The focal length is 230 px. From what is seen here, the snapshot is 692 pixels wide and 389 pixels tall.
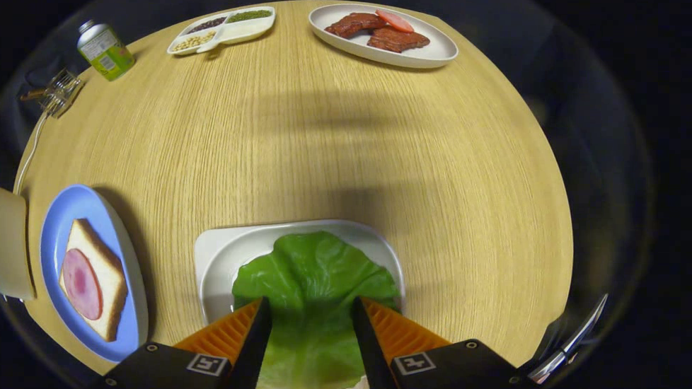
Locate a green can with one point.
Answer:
(105,51)

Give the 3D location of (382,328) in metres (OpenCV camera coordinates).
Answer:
(0.021, 0.077, 0.099)

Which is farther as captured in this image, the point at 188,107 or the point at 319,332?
the point at 188,107

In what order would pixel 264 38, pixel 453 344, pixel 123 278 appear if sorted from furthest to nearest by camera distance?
pixel 264 38 > pixel 123 278 > pixel 453 344

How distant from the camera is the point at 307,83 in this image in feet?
0.68

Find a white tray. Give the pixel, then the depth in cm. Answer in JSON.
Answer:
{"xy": [215, 250], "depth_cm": 14.5}

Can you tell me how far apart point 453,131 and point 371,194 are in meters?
0.12

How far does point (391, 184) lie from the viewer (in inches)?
7.11

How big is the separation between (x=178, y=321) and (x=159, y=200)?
0.12m

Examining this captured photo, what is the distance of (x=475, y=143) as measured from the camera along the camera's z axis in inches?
8.22

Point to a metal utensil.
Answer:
(569, 342)

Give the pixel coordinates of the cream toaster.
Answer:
[6, 240]

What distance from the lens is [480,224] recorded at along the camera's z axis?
7.14 inches

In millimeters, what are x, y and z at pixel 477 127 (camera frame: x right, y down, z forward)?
(147, -85, 217)

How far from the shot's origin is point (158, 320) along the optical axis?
0.389ft

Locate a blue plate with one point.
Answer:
(59, 229)

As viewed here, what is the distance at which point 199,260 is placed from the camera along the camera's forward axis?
0.461 ft

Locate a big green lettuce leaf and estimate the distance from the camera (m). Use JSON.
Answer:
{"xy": [310, 279], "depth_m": 0.138}

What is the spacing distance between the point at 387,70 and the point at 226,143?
0.639 feet

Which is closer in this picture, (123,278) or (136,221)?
(123,278)

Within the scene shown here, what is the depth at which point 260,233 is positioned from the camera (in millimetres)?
154

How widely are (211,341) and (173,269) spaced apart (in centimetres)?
9.8

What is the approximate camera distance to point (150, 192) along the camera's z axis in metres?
0.15
